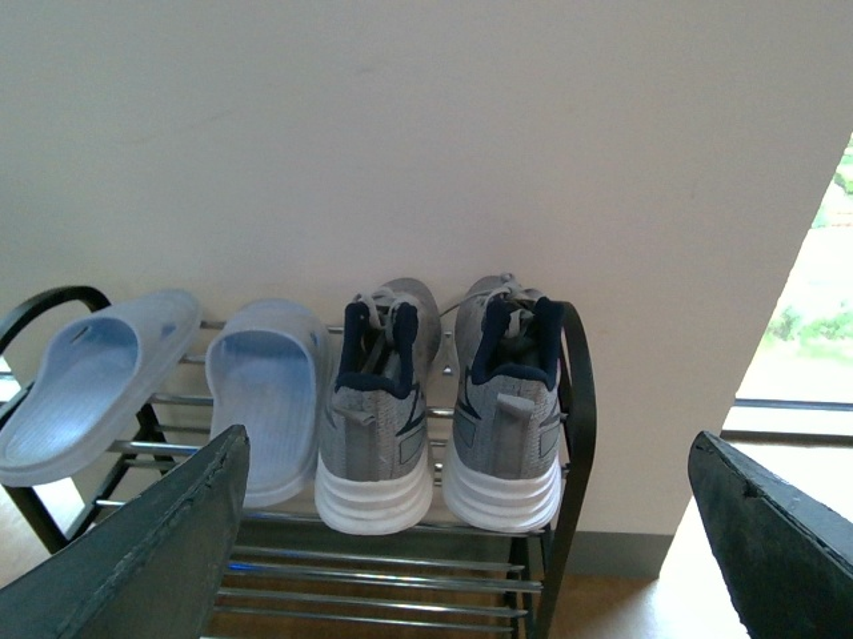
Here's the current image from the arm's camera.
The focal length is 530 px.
Which way is the shoe @ (375,469), left or right of the gripper jaws? -> Left
Tell me the along-axis distance from the gripper's tips to the shoe @ (375,469). Roughly is fine. -> Roughly 175 mm
